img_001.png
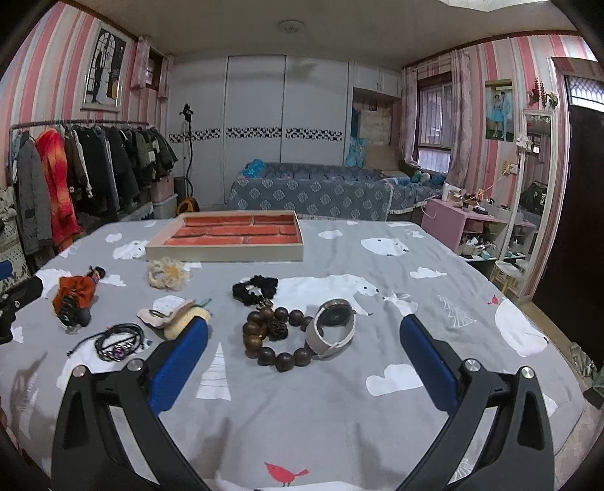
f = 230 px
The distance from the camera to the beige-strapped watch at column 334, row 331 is 1 ft.
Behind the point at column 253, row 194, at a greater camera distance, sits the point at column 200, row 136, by 5 ft.
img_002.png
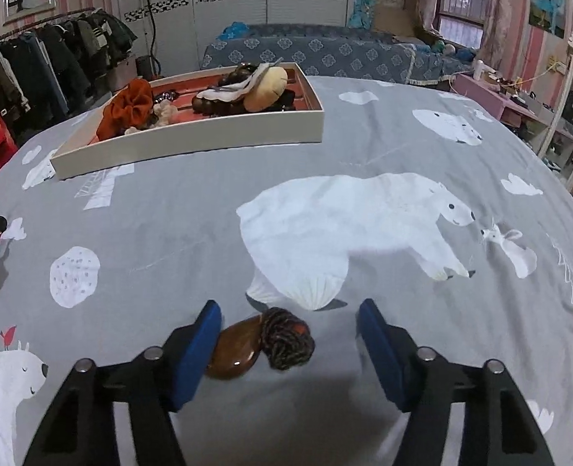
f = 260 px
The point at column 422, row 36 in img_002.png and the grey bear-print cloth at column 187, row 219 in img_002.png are 12 ft apart.
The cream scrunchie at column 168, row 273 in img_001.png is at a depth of 1 ft.
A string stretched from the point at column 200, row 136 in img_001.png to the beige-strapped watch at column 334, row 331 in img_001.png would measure 13 ft.
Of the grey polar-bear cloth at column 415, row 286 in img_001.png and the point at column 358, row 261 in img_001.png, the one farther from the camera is the point at column 358, row 261 in img_001.png.
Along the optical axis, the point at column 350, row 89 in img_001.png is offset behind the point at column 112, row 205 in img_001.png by 6 ft.
